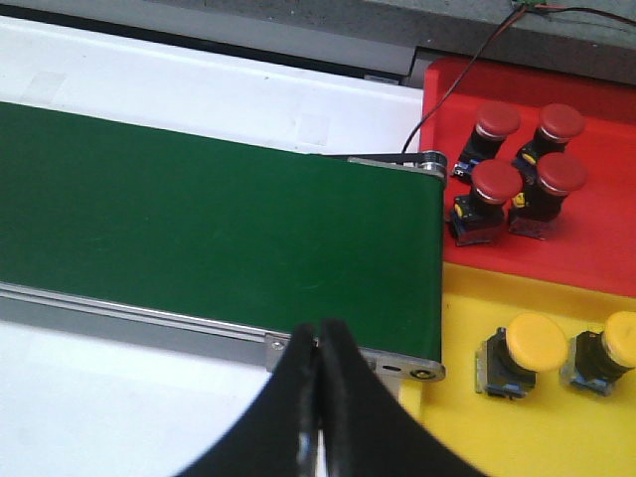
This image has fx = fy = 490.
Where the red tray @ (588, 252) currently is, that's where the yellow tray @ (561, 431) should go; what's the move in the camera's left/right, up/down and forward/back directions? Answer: 0.066m to the right, 0.120m up, 0.086m forward
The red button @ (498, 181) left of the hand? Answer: no
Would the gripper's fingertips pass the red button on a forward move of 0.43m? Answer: yes
